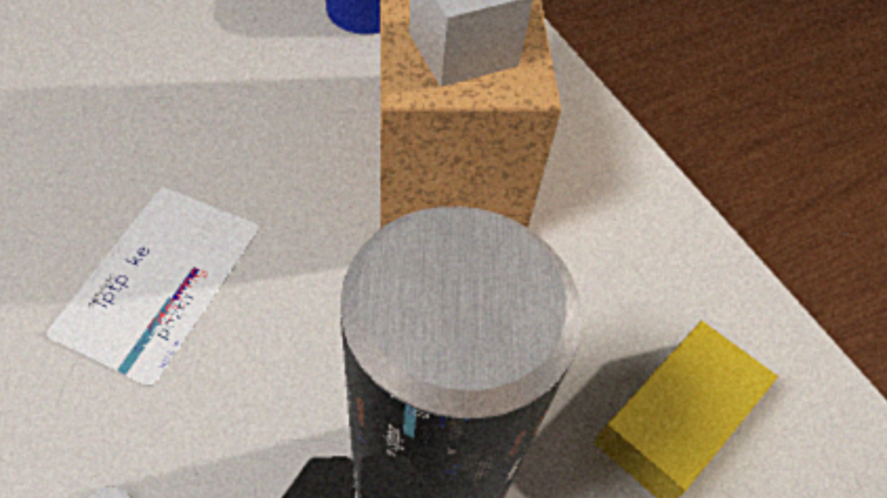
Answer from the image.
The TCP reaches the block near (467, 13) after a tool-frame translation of 40 millimeters right, 46 millimeters up and 169 millimeters forward.
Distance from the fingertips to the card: 231 millimeters.
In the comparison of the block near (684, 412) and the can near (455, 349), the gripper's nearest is the can.
